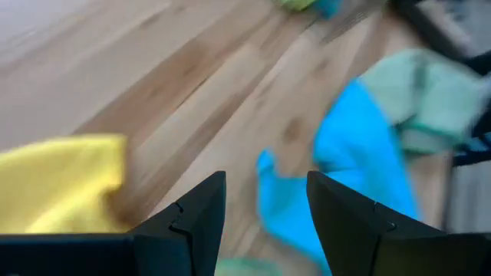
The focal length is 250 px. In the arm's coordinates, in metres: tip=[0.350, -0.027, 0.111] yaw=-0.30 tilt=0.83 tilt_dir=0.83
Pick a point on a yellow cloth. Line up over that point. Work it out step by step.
Yellow cloth: pixel (62, 172)
Going straight down, the gripper lands at: (199, 211)
Offset right in the image ≈ -0.104 m
Offset up in the image ≈ 0.022 m
Image right, in the arm's axes = (cos(yaw), sin(yaw)) = (cos(-0.30), sin(-0.30)) = (0.955, -0.296)
Image up, in the arm's axes = (-sin(yaw), cos(yaw)) = (0.296, 0.955)
Move = offset right × image right + offset up × image up = -0.104 × (0.955, -0.296) + 0.022 × (0.296, 0.955) = (-0.093, 0.052) m
Goal = tip + move = (0.350, -0.027) + (-0.093, 0.052) = (0.257, 0.025) m
Distance to move = √((-0.093)² + 0.052²) = 0.107 m
Already lined up (within 0.02 m)? 0.107 ≥ 0.02, so no
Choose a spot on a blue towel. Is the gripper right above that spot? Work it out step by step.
Blue towel: pixel (357, 156)
Going straight down, the gripper lands at: (199, 211)
Offset right in the image ≈ 0.172 m
Offset up in the image ≈ 0.065 m
Image right, in the arm's axes = (cos(yaw), sin(yaw)) = (cos(-0.30), sin(-0.30)) = (0.955, -0.296)
Image up, in the arm's axes = (-sin(yaw), cos(yaw)) = (0.296, 0.955)
Move = offset right × image right + offset up × image up = 0.172 × (0.955, -0.296) + 0.065 × (0.296, 0.955) = (0.183, 0.011) m
Goal = tip + move = (0.350, -0.027) + (0.183, 0.011) = (0.533, -0.016) m
Distance to move = √(0.183² + 0.011²) = 0.183 m
Lined up (within 0.02 m)? 0.183 ≥ 0.02, so no
